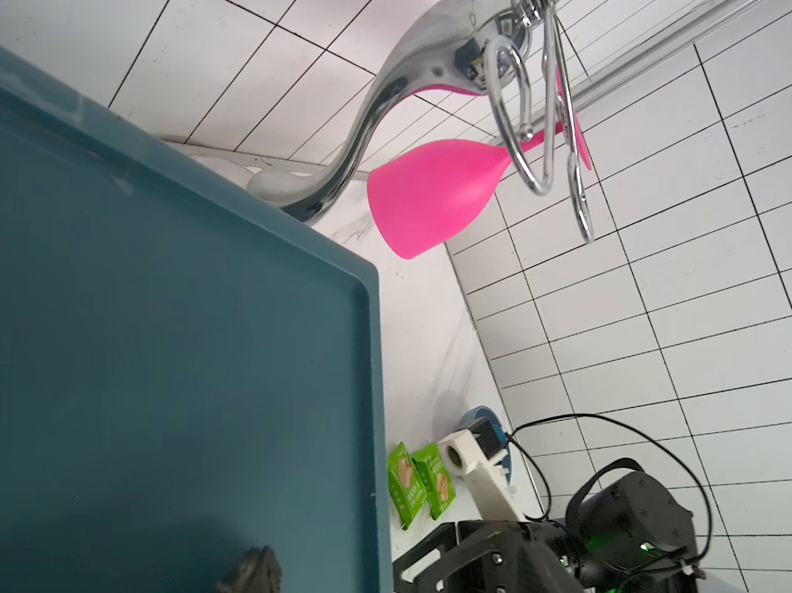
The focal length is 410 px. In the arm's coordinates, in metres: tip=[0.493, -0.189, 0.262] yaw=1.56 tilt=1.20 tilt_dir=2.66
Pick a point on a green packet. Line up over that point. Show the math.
Green packet: pixel (407, 492)
Spot straight below the gripper: (303, 564)
Gap right in the picture ~ 0.315 m
Gap up in the picture ~ 0.076 m
Picture right, in the arm's axes = (cos(yaw), sin(yaw)) = (cos(1.56), sin(1.56)) = (0.011, 1.000)
Picture up, in the arm's axes = (-sin(yaw), cos(yaw)) = (-1.000, 0.011)
Move = gap right * picture right + gap up * picture up = 0.315 * (0.011, 1.000) + 0.076 * (-1.000, 0.011) = (-0.073, 0.316) m
New position = tip + move = (0.493, -0.189) + (-0.073, 0.316) = (0.420, 0.127) m
Length of the move = sqrt((-0.073)**2 + 0.316**2) = 0.324 m
Lined up before the move (within 0.02 m)? 0.324 >= 0.02, so no
